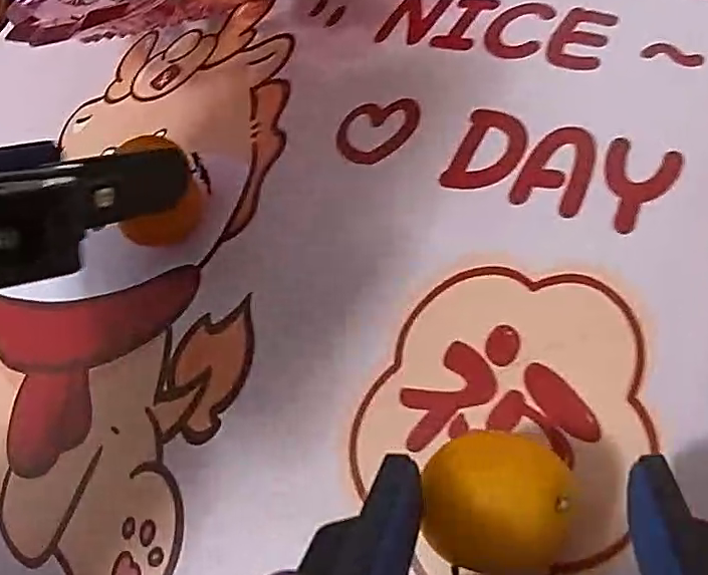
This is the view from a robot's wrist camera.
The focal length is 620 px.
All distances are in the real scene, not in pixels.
I'd like to know the distance between the point at column 508, row 241 and the point at column 27, row 429.
Answer: Around 20.4 cm, point to point.
please estimate depth for the point at column 403, row 370
Answer: Around 16.6 cm.
Distance of the point at column 606, row 99 from the lens?
Answer: Depth: 17.7 cm.
Which is nearer to the camera, would you say: the point at column 508, row 241 or the point at column 189, row 213?
Answer: The point at column 508, row 241.
The point at column 606, row 303 vs the point at column 32, row 204: how much deeper into the scene is the first?
Answer: That's about 2.9 cm.
depth from camera for the point at column 27, row 429
Answer: 22.6 cm.
